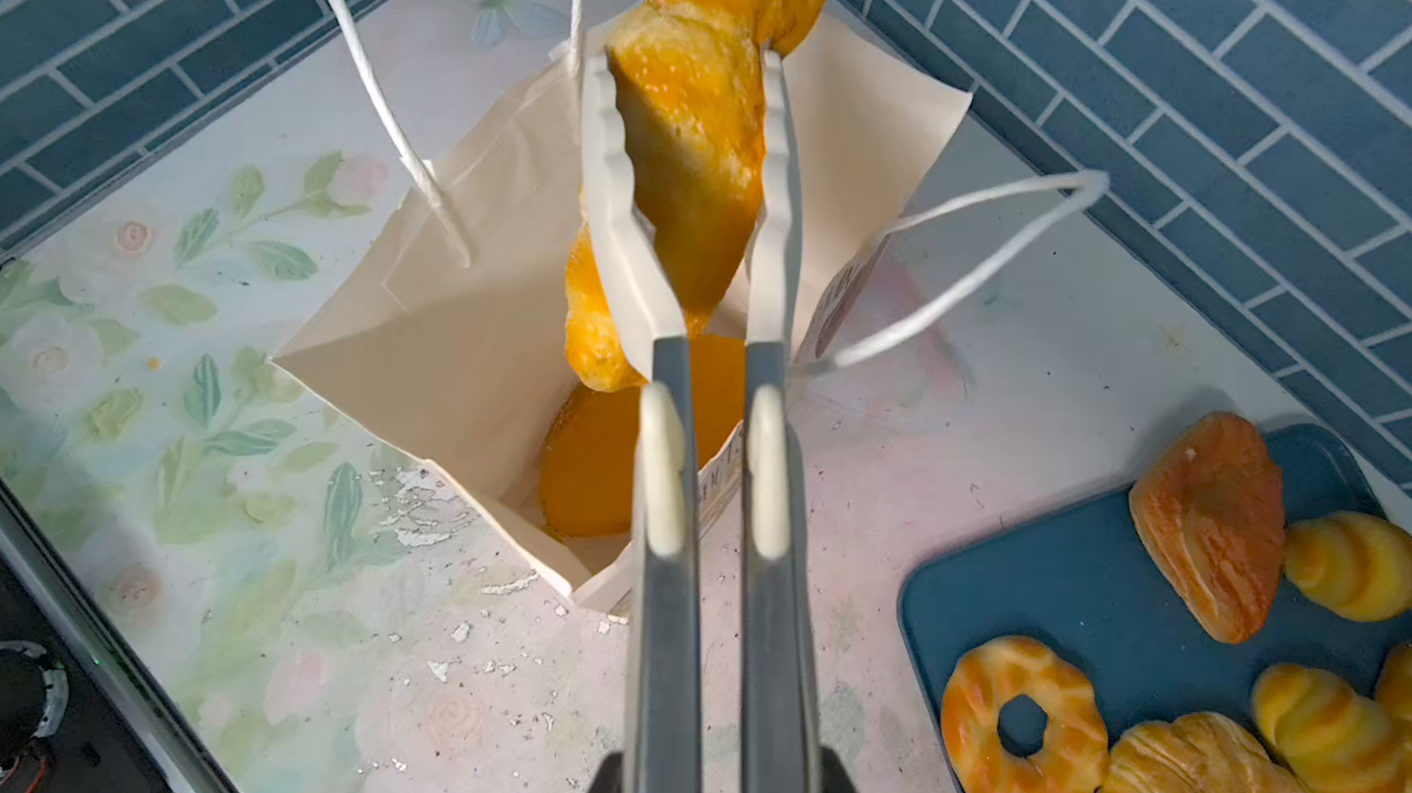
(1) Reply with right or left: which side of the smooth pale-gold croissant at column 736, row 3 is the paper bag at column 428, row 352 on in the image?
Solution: Left
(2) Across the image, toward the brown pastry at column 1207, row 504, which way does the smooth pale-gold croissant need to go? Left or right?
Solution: Right
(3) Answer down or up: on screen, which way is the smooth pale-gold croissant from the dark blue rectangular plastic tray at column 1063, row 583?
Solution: Up
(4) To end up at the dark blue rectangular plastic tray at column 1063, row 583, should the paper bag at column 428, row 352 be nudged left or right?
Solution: Right
